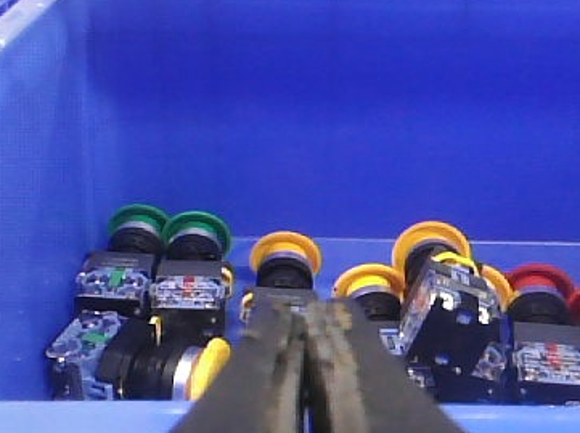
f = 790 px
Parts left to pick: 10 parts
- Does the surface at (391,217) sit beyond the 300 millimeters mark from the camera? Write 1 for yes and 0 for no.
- 1
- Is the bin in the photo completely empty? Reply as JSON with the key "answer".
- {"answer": "no"}
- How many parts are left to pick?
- 10 parts
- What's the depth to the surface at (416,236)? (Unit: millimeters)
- approximately 393 millimeters
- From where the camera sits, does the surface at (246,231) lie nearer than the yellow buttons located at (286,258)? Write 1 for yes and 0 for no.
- 0
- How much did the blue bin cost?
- The photo can't show what the blue bin cost, so I can't tell.
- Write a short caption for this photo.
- Gripper over colorful push buttons in a blue bin
